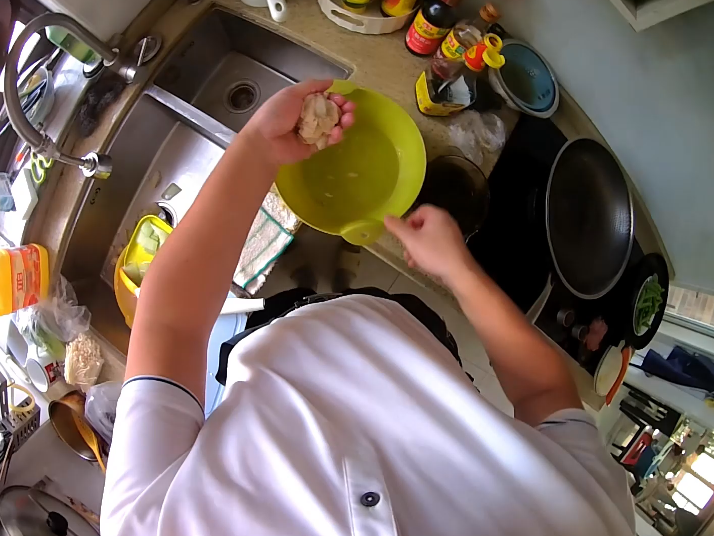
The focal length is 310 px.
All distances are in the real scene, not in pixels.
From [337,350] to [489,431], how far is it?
0.166 m

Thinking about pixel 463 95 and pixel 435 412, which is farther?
pixel 463 95

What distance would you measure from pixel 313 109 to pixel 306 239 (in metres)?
1.042

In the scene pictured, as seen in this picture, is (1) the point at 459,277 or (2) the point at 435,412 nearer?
(2) the point at 435,412

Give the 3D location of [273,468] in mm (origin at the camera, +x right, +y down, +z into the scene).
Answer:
(-55, 139, 176)

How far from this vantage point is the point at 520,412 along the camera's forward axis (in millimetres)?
348

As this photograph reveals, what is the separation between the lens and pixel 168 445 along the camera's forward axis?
0.581 feet

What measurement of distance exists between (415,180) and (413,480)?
0.423m

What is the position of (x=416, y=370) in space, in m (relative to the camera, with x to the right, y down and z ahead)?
(0.054, 0.093, 0.269)

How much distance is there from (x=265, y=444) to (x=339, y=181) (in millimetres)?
429

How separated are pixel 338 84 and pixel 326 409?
1.466 feet

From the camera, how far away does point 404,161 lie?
514 millimetres

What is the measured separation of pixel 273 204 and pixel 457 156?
34.1 centimetres

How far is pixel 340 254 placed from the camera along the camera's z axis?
1.346m

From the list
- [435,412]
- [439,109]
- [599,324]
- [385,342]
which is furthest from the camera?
[599,324]

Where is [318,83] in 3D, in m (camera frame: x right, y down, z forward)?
(-0.044, -0.221, 0.324)

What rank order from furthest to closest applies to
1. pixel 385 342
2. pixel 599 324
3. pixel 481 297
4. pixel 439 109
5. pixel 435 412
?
pixel 599 324 > pixel 439 109 > pixel 481 297 > pixel 385 342 > pixel 435 412

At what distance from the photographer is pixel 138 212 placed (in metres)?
0.694

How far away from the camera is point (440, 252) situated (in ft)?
1.194

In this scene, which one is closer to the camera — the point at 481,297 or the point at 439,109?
the point at 481,297

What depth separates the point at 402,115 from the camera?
1.500 ft

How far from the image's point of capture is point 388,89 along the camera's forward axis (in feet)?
1.754

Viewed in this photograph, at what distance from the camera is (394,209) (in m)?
0.489
